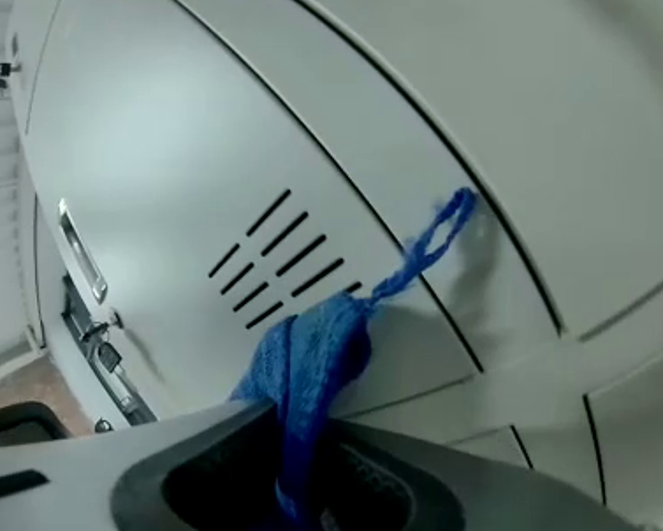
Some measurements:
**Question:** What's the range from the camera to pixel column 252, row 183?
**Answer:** About 99 millimetres

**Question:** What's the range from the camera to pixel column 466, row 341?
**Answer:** About 88 millimetres

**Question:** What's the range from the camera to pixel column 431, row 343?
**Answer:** About 93 millimetres

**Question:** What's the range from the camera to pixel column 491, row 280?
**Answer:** About 79 millimetres

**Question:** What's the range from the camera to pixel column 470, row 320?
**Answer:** About 85 millimetres

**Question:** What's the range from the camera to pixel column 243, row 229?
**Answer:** About 107 millimetres

